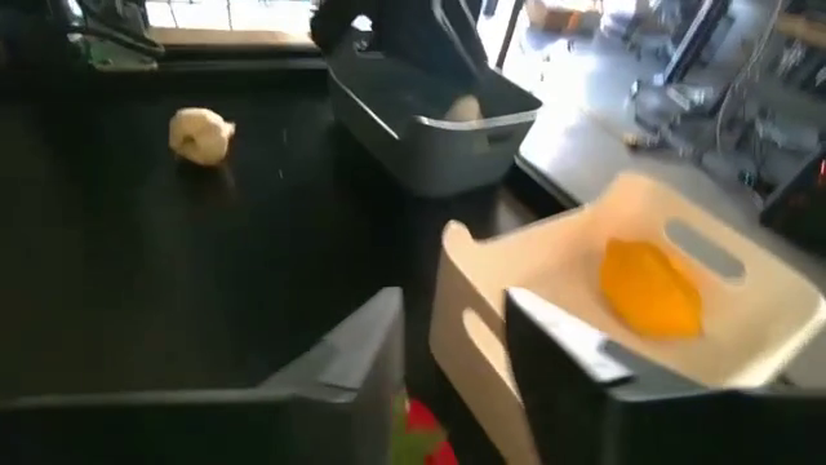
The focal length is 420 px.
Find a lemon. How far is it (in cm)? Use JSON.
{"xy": [652, 291], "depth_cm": 26.5}
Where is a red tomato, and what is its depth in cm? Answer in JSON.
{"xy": [422, 443], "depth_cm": 15.4}
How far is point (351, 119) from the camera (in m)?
0.392
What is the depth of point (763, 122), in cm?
257.6
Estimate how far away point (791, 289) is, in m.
0.241
